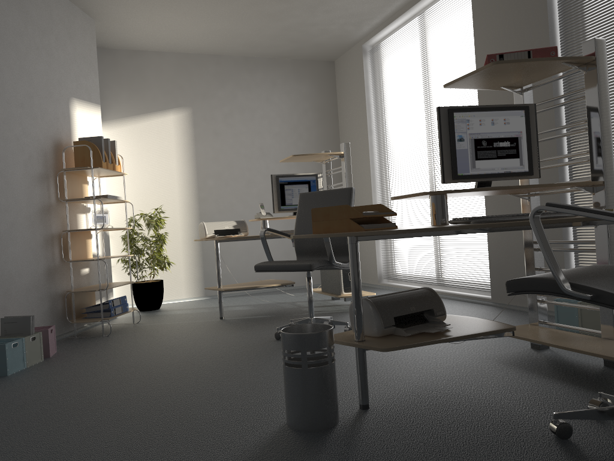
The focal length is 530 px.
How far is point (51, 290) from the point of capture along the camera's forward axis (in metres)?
4.28

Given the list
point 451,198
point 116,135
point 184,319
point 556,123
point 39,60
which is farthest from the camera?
point 116,135

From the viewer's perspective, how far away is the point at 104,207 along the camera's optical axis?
17.3ft

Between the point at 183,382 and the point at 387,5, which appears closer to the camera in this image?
the point at 183,382

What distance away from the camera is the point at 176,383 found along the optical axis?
2.78 m

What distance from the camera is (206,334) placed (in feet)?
13.5

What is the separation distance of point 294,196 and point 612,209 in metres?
3.22

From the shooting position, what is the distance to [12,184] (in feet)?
12.8

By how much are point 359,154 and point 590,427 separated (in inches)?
201

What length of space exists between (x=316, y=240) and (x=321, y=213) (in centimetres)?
163

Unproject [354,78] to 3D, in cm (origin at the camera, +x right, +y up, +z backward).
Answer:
(59, 190, -667)

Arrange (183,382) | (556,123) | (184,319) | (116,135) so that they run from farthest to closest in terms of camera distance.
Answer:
(116,135) → (184,319) → (556,123) → (183,382)

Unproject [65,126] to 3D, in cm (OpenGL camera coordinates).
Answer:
(-212, 91, -466)

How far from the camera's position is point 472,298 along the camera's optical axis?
4.80 meters

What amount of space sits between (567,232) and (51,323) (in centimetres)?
401

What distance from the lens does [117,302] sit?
4.58 m

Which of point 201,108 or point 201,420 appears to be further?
point 201,108

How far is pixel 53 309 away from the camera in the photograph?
4.29 metres

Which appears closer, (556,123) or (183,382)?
(183,382)

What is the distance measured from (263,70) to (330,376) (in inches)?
216

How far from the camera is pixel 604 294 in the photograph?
61.1 inches

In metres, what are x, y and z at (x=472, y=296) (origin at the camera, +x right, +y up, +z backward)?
(1.50, -0.60, -4.82)

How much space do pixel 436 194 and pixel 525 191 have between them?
63cm
